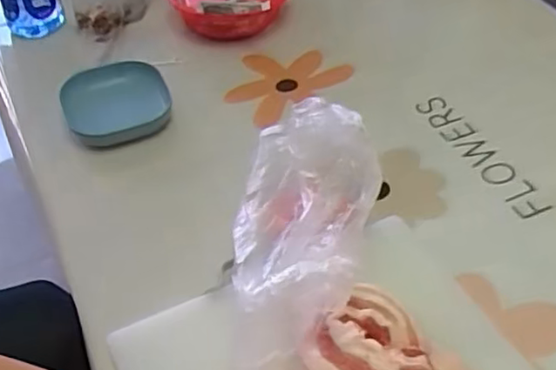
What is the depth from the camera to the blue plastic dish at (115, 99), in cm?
83.7
